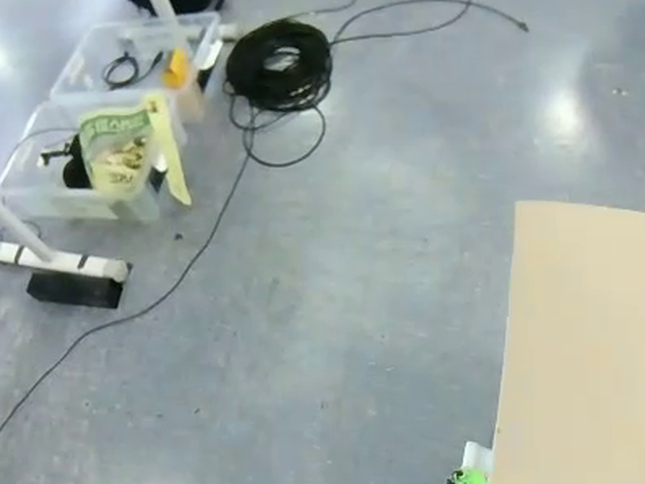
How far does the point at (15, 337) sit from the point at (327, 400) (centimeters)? Somewhere around 95.3 cm.
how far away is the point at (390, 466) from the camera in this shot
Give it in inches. It's roughly 47.5 in from the lens.
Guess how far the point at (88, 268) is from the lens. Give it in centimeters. 156.5 cm from the camera.
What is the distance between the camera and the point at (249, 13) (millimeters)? Around 2057 mm.
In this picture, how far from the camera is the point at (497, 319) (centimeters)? 132.2 cm or so.
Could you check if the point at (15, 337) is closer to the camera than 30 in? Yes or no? No.
